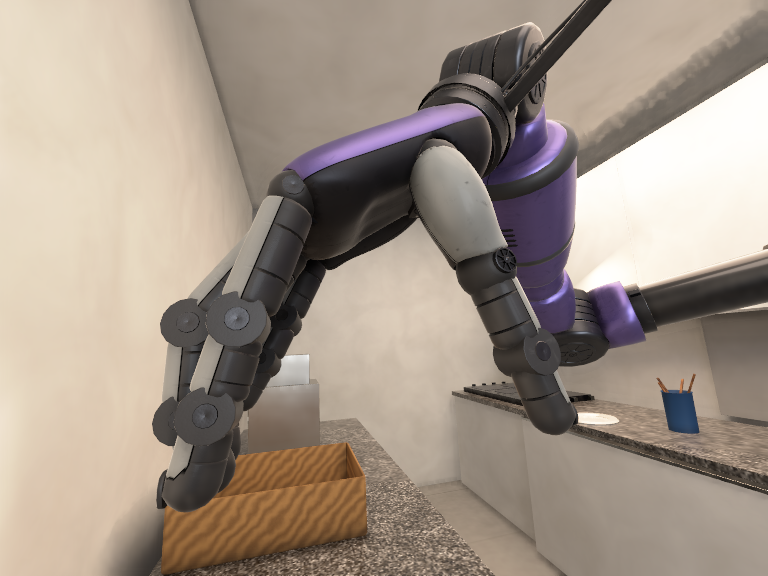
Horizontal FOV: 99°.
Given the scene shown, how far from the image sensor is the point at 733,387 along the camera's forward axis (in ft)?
6.174

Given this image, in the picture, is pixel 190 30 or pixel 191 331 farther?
pixel 190 30

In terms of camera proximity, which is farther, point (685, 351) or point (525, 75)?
point (685, 351)

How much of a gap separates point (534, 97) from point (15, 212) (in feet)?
2.471

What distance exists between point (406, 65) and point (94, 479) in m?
2.022

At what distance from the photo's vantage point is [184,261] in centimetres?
129.5

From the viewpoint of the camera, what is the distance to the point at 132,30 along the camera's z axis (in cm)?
88.4

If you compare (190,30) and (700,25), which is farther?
(700,25)

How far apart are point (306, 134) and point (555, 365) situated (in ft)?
7.842

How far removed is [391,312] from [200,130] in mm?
2419

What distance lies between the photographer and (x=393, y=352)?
135.48 inches

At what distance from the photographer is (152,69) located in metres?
1.008

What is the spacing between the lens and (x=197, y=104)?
4.819 ft

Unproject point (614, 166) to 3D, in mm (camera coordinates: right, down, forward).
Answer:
(1588, -837, 2251)

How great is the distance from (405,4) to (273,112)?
38.92 inches

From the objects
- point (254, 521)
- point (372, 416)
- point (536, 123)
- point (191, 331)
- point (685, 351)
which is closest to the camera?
point (191, 331)

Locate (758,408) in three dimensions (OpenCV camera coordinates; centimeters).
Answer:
(204.1, 65.7, 178.0)

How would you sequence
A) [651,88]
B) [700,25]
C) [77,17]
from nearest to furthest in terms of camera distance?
[77,17], [700,25], [651,88]

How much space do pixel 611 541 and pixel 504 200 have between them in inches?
84.84

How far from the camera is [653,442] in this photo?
153.5 cm

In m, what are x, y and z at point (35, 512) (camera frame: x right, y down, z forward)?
(-0.590, 0.380, 0.553)

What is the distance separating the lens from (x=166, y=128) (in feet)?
3.662

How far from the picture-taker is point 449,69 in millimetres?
320
